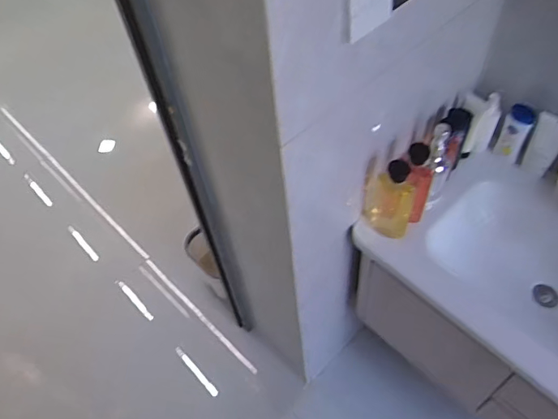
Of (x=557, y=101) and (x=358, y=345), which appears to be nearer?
(x=557, y=101)

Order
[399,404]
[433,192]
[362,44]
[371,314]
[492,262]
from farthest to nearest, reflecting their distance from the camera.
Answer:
[399,404] > [371,314] > [492,262] > [433,192] > [362,44]

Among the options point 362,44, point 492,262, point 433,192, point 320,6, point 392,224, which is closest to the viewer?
point 320,6

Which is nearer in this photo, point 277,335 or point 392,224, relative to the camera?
point 392,224

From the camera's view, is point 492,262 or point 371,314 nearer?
point 492,262

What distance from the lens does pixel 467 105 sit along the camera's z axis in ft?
3.762

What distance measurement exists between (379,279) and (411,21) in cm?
84.6

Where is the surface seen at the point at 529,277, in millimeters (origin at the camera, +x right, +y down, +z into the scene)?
(660, 179, 1248)

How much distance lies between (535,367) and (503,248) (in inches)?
13.37

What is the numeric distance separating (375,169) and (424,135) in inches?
7.08

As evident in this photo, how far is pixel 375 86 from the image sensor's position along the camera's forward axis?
32.40 inches

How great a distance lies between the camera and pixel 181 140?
1.015 m

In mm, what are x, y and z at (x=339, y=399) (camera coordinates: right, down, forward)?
(233, 729, 1866)

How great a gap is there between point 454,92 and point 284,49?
69.0 centimetres

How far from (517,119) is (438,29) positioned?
405mm

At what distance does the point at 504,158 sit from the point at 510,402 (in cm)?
65.0

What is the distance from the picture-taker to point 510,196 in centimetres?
127.8

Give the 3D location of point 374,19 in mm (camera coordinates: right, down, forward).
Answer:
(133, -265, 672)

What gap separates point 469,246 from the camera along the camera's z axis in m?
1.423

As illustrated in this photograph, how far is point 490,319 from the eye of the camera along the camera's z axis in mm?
1430

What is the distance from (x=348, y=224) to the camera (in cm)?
114.2

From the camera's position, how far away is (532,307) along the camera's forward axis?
1263 millimetres

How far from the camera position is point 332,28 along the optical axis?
63.5cm
